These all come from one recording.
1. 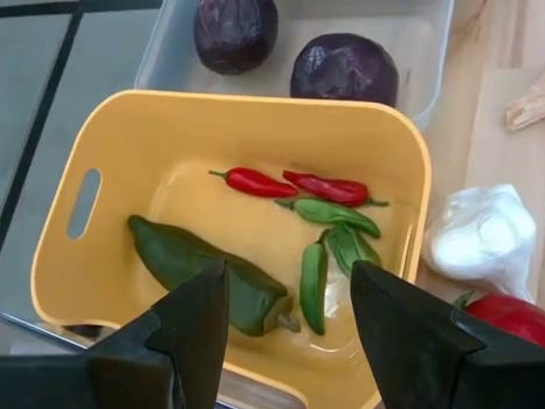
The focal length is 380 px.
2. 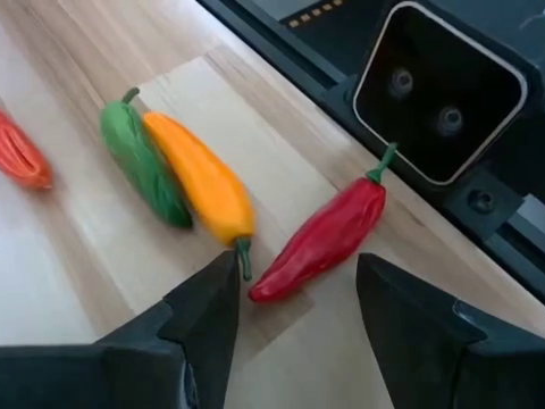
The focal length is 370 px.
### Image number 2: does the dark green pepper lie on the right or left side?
Left.

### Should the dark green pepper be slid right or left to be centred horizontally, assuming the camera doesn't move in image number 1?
Right.

